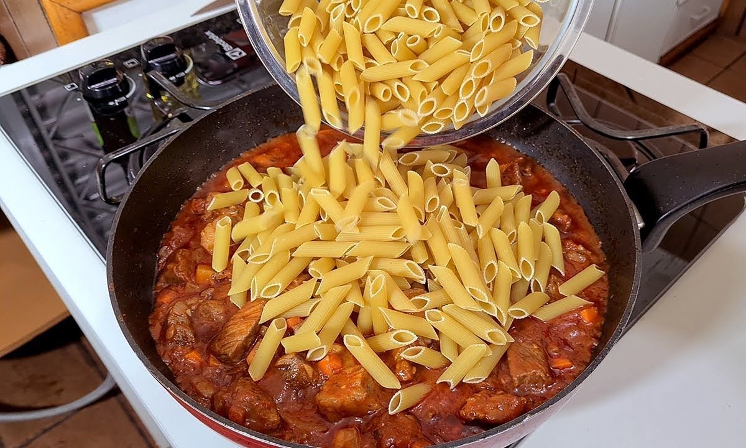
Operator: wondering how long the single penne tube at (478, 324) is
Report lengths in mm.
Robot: 42
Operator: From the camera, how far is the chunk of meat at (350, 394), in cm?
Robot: 53
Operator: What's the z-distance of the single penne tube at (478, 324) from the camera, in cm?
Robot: 55
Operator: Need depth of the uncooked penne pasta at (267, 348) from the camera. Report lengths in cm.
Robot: 55
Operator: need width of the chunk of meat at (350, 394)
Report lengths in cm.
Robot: 3
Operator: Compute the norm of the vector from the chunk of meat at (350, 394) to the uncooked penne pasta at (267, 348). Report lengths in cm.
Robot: 6
